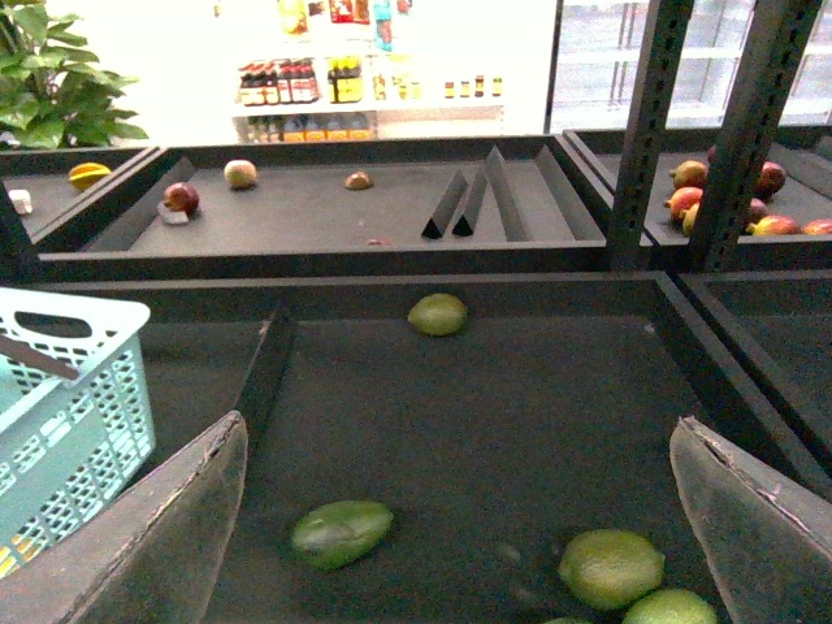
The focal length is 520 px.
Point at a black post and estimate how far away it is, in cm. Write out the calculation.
Pixel: (781, 25)
Edges: (723, 123), (773, 141)
Size in the image = √((773 - 723)² + (141 - 123)²) = 53 px
Real size ≈ 7.0 cm
Depth = focal length · real size / size in the image = 520 · 7.0 / 53 = 68.7 cm
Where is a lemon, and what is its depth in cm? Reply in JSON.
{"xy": [611, 566], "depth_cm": 43.6}
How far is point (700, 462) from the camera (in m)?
0.09
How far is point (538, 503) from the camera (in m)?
0.56
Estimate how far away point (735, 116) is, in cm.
70.7
